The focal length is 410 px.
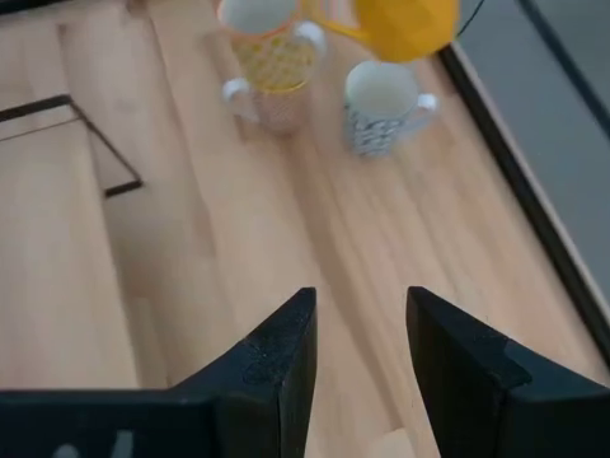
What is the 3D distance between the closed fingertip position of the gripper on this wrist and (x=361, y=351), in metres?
0.390

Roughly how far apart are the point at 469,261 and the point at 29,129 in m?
0.498

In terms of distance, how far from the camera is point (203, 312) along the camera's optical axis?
49.2 centimetres

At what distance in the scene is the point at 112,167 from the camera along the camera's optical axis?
559 millimetres

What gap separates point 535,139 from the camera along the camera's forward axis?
5.122ft

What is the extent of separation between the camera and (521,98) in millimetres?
1631

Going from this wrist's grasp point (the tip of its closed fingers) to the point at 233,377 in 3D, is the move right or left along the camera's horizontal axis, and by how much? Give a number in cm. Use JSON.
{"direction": "left", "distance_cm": 2.7}

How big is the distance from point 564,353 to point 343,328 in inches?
10.41

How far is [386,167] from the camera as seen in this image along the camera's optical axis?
1.826ft

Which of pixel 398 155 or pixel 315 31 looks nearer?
pixel 315 31

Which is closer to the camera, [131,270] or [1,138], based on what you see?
[1,138]

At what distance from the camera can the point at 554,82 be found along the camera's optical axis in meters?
1.660

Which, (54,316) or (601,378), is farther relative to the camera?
(601,378)

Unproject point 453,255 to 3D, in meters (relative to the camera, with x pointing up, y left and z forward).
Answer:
(-0.033, -0.187, 0.513)

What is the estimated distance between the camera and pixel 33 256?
0.364 meters

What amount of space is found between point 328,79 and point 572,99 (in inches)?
59.15

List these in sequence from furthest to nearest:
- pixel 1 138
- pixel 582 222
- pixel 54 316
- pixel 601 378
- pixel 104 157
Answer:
pixel 582 222
pixel 104 157
pixel 601 378
pixel 1 138
pixel 54 316

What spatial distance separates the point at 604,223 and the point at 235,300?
59.31 inches

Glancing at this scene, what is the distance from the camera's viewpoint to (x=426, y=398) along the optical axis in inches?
3.55

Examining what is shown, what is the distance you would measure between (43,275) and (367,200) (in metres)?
0.360

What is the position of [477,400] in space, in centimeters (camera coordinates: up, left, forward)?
(-2.8, -2.8, 6.6)

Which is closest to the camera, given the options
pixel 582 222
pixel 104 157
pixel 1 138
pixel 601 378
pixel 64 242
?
pixel 64 242

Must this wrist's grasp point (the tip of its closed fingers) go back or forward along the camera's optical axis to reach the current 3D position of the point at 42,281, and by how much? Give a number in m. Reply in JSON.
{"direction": "forward", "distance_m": 0.247}

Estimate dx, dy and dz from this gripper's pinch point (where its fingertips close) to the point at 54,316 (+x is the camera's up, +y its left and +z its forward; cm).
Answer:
(-5.1, 21.9, 23.7)

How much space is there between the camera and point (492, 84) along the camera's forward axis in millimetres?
1654

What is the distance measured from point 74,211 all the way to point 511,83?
5.763 ft

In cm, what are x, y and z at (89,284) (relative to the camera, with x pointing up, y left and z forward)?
(-4.6, 17.8, 35.4)
